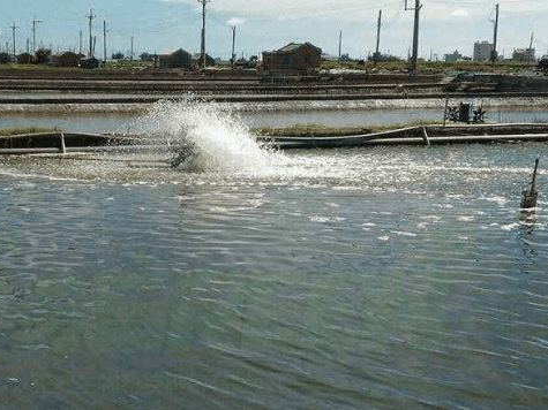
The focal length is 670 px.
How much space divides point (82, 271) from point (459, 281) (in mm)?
5845

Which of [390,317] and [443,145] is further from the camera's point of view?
[443,145]

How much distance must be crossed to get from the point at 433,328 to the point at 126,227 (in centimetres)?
688

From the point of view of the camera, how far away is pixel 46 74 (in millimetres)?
64030

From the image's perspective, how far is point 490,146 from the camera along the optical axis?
28.7 m

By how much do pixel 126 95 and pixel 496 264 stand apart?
1505 inches

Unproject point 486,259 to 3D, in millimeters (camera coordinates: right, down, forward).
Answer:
(3600, 930, 11505)

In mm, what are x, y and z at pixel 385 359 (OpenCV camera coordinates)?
(1269, 1760, 7667)

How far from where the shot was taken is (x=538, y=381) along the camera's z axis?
7268 millimetres

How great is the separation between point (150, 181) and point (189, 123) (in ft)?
15.2

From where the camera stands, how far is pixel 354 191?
56.6 feet

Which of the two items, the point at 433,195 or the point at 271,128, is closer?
the point at 433,195

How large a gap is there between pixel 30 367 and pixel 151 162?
14.5 meters

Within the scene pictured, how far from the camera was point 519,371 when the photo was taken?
24.5ft

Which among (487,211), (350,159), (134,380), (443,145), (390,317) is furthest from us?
(443,145)

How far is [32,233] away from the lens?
12612 mm

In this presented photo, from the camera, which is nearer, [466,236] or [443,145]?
[466,236]

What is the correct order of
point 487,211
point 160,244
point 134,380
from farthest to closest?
point 487,211
point 160,244
point 134,380

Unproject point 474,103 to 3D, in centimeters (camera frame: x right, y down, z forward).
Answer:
(1534, -781, 5182)

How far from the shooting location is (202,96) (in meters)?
44.7

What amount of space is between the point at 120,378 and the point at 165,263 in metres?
3.95

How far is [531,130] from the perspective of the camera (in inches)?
1249

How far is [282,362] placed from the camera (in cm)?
755
